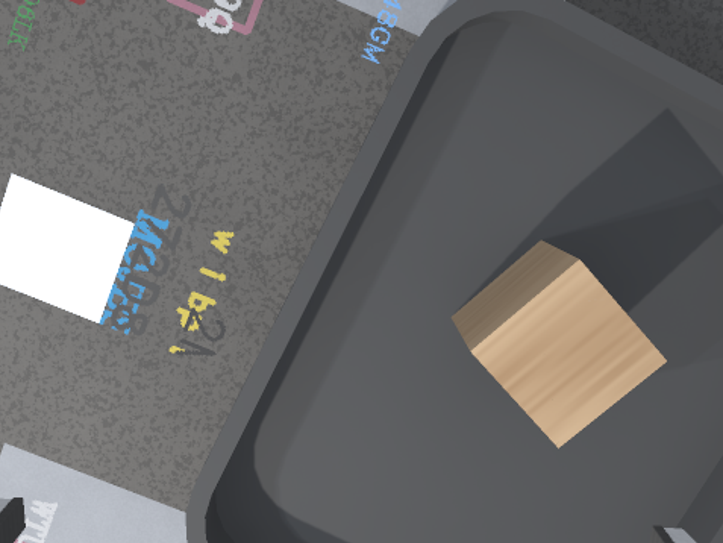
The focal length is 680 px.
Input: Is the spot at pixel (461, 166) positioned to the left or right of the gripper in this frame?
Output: right
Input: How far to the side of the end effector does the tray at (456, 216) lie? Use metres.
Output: right: 0.032
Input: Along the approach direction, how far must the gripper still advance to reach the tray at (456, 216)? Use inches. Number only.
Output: 4.6
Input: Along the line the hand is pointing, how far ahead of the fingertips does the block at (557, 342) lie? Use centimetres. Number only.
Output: 8.1
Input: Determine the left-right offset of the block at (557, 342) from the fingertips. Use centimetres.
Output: right: 5.2
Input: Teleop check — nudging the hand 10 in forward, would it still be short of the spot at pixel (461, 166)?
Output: no
